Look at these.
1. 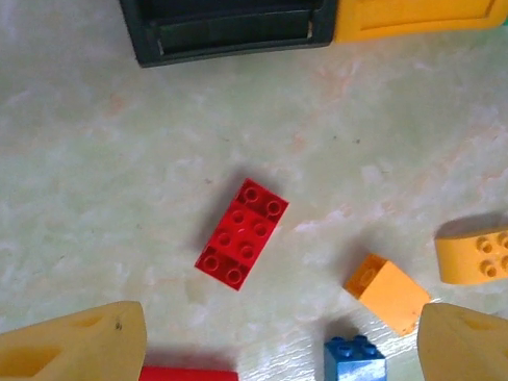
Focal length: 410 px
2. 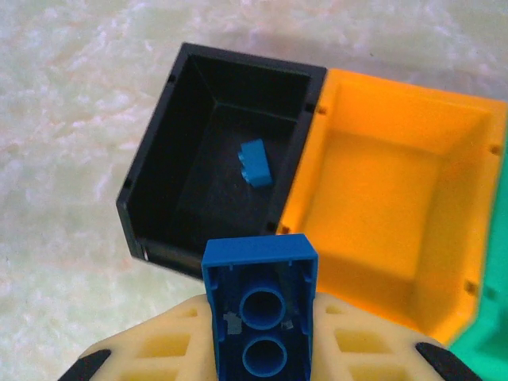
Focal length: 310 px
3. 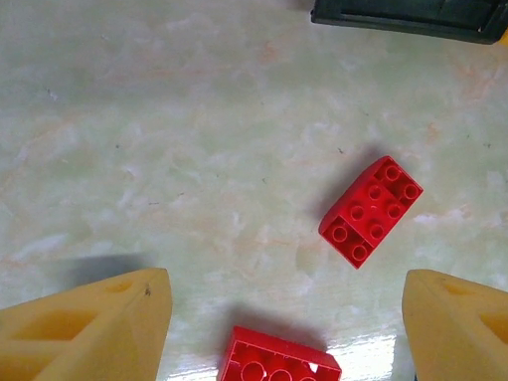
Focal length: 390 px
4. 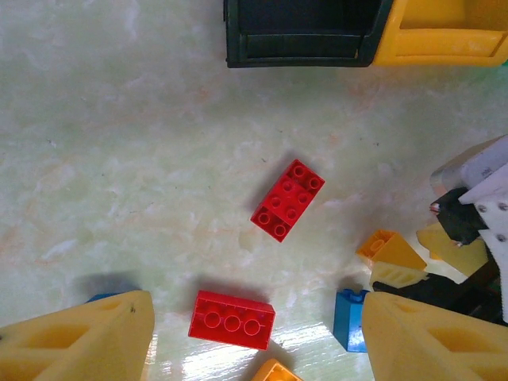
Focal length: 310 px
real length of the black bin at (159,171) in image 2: 182mm
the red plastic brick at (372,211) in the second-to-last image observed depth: 233mm
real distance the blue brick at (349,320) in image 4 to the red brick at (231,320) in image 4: 94mm
